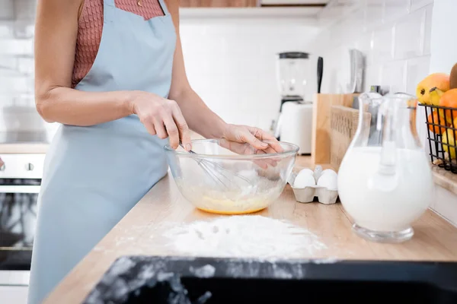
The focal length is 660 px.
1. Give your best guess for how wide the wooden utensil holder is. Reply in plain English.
Looks like 14 centimeters.
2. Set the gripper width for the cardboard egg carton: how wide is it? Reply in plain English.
I'd estimate 11 centimeters.
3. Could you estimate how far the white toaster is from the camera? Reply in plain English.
Depth: 216 centimeters.
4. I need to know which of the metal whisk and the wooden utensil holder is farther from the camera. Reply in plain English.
The wooden utensil holder is further.
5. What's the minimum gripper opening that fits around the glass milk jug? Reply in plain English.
Close to 16 centimeters.
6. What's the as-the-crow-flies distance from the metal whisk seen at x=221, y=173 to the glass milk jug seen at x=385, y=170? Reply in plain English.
Roughly 36 centimeters.
